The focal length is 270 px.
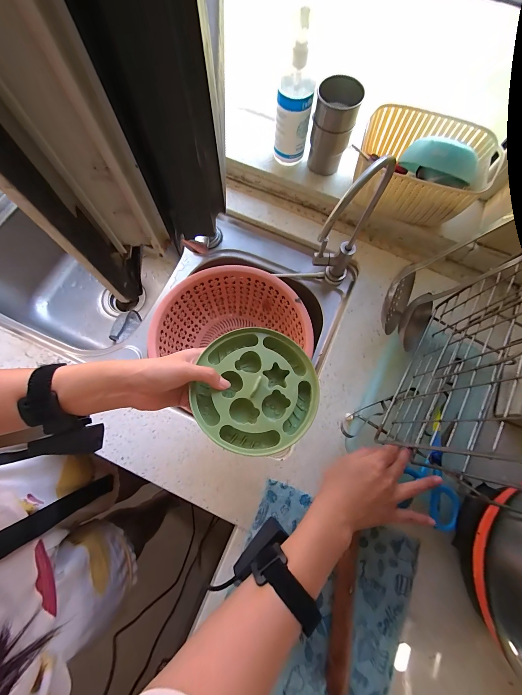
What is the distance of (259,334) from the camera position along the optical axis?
0.349 m

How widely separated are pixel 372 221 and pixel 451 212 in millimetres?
127

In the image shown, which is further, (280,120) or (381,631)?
(280,120)

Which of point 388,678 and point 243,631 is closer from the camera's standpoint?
point 243,631

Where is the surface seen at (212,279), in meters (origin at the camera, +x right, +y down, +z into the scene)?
(-0.101, -0.139, 0.552)

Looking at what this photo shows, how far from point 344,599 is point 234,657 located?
21.1 cm

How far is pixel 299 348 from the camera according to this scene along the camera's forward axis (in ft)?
1.140

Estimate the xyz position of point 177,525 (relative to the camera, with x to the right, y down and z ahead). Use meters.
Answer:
(-0.329, 0.700, 1.055)

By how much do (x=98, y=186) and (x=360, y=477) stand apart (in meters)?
0.359

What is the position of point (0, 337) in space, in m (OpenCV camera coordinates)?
(-0.453, -0.018, 0.466)

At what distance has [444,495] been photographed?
375 mm

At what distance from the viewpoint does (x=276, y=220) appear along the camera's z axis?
1.873 feet

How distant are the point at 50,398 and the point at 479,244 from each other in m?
0.689

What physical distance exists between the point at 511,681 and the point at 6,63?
27.23 inches

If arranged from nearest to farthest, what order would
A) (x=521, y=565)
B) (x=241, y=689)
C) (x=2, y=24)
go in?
(x=2, y=24) < (x=241, y=689) < (x=521, y=565)

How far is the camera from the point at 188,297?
558 mm

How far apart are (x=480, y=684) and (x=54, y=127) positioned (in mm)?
673

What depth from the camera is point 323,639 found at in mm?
355

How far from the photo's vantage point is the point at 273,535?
316mm

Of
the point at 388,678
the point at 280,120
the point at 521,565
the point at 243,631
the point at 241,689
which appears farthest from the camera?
the point at 280,120

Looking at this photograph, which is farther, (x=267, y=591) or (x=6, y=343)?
(x=6, y=343)

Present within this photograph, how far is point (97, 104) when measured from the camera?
0.077m

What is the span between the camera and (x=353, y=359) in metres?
0.475
